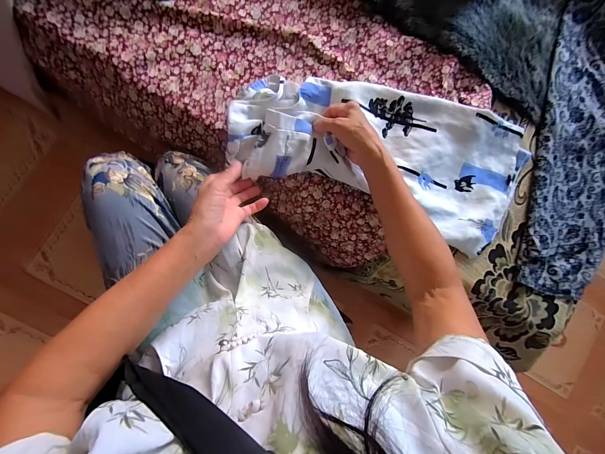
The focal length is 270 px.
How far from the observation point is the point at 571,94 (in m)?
0.534

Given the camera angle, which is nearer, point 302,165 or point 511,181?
point 302,165

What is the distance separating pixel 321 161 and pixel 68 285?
0.793 m

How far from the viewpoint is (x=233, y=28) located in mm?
441

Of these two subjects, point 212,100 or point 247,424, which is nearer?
point 247,424

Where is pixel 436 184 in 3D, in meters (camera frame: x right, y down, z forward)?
(0.245, -0.077, 0.501)

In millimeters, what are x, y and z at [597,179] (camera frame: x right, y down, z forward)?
(593, -96, 550)

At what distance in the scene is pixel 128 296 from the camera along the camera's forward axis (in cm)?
30.0

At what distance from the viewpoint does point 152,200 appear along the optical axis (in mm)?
407

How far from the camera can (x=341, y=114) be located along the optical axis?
16.83 inches

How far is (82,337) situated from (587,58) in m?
0.938

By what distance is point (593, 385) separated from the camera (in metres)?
1.038

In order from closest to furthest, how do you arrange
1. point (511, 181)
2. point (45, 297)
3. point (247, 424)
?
point (247, 424) < point (511, 181) < point (45, 297)

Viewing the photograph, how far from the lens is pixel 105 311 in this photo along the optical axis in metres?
0.292

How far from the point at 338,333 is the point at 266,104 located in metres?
0.370

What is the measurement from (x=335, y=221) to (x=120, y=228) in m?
0.332

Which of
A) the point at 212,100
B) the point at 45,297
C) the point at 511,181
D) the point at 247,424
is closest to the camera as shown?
the point at 247,424

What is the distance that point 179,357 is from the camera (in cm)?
34.8

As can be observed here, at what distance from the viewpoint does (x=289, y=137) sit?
43.4 cm

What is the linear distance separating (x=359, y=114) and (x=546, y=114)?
0.409 m

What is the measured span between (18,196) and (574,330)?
188.4cm

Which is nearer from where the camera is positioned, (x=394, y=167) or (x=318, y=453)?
(x=318, y=453)

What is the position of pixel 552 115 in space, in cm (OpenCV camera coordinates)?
(47.9, -21.4, 52.6)
